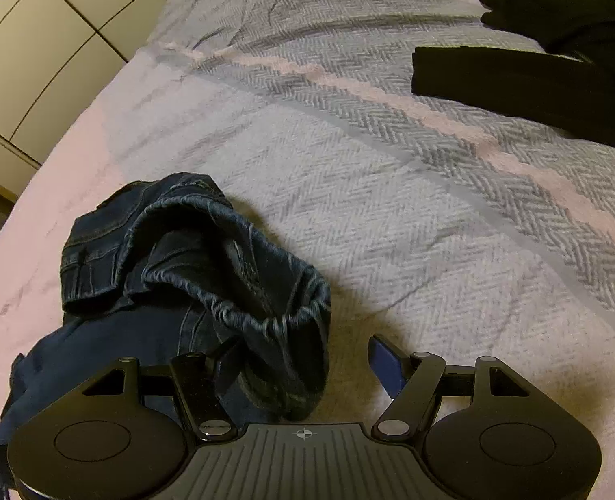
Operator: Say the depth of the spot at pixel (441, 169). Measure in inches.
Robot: Approx. 8.8 in
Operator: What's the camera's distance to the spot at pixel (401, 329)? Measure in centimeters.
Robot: Approx. 19.1 cm
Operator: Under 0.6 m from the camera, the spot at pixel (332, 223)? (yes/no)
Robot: Yes
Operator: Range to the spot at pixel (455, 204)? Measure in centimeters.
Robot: Approx. 21.2 cm
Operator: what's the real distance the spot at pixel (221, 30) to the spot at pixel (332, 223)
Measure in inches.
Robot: Approx. 19.0 in
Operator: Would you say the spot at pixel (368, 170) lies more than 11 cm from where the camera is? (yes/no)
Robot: Yes
